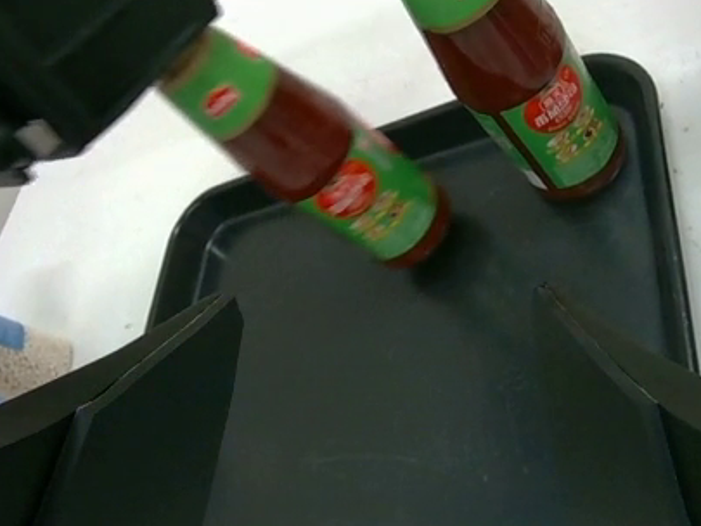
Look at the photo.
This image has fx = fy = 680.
- What distance is there between pixel (92,345) and pixel (386,452)?
(A) 19.6 cm
(B) 46.7 cm
(C) 12.7 cm
(D) 30.2 cm
- D
- Work out how far pixel (92,345) is from the camera's viewpoint.
(A) 30.8 cm
(B) 54.7 cm
(C) 17.4 cm
(D) 9.8 cm
- B
- What is the distance between the camera and pixel (608,158)?
(A) 20.6 cm
(B) 30.8 cm
- B
